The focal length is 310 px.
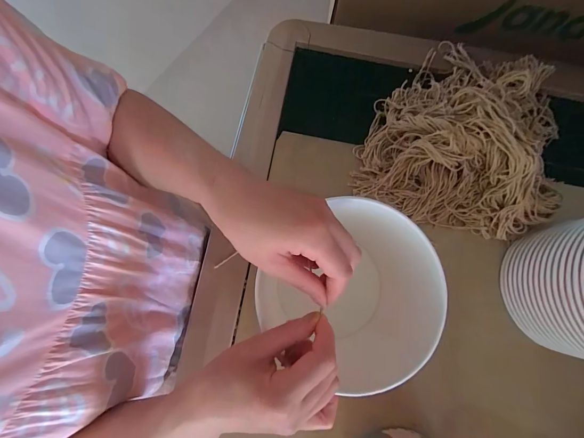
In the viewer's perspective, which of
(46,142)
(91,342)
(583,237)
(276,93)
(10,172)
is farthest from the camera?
(276,93)

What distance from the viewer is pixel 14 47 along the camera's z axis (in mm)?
198

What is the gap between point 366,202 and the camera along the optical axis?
272 mm

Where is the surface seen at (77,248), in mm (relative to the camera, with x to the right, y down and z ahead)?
(-168, 23, 240)

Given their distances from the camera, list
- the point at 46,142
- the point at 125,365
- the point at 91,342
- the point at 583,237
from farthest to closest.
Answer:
the point at 583,237, the point at 125,365, the point at 91,342, the point at 46,142

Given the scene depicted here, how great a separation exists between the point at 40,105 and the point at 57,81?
2.8 cm

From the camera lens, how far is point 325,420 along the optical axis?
0.241 metres

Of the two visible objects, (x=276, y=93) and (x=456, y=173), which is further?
(x=276, y=93)

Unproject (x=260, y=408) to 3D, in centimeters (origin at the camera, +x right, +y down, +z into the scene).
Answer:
(-2.0, 12.5, 20.1)

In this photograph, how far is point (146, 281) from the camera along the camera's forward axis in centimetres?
33.1

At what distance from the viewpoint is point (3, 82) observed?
0.191 m

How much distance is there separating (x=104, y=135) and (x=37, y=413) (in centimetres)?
22.9

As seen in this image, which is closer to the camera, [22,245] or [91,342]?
[22,245]

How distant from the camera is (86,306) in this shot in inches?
10.06

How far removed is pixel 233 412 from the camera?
0.211 meters

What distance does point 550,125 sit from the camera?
423 millimetres

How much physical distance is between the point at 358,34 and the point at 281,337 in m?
0.436

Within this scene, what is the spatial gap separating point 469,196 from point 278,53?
333 mm

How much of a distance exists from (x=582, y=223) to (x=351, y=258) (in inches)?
12.08

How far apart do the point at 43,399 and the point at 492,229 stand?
1.608 ft

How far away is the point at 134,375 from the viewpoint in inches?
12.20

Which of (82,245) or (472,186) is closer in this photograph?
(82,245)

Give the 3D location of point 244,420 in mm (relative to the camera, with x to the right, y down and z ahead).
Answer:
(-33, 142, 214)
